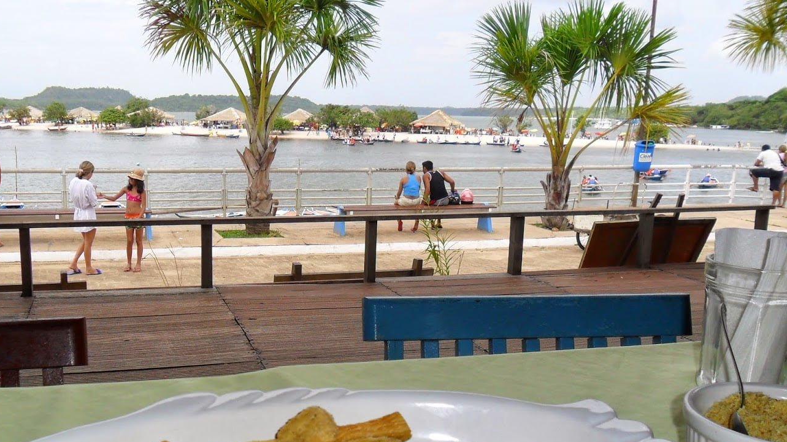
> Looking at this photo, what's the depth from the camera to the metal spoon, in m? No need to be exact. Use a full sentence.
The camera is separated from the metal spoon by 0.66 meters.
